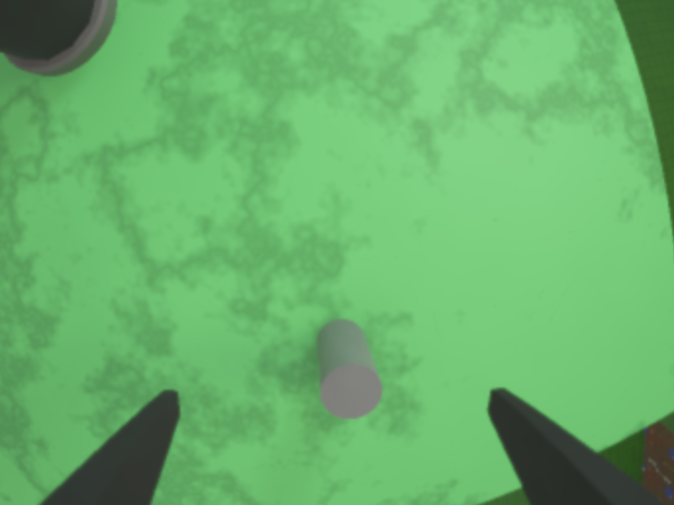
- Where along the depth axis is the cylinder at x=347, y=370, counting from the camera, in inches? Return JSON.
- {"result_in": 9.6}
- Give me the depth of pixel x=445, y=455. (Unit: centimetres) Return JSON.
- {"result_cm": 34.5}
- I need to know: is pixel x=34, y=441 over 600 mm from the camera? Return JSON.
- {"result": false}
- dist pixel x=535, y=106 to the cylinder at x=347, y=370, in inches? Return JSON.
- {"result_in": 8.7}
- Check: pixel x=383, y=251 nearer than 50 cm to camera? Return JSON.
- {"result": true}
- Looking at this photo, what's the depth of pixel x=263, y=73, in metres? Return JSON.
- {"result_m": 0.286}
